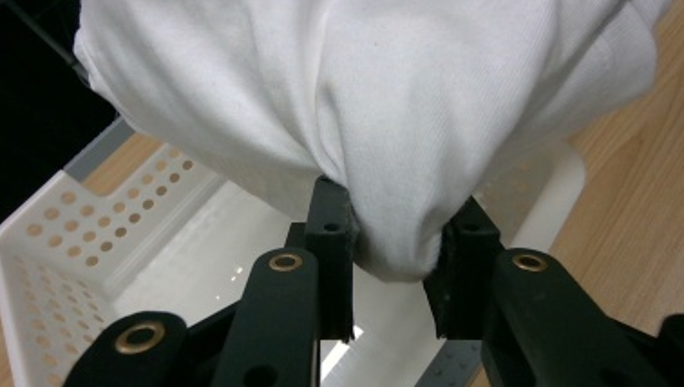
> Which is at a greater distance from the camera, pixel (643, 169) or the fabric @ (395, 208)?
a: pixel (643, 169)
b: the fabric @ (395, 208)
a
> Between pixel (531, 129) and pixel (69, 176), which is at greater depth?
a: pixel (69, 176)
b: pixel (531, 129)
a
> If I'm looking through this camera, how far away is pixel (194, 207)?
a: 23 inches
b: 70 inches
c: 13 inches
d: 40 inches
c
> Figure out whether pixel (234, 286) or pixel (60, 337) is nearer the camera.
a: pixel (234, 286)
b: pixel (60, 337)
b
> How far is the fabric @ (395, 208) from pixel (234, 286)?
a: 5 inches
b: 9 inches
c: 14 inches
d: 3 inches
b
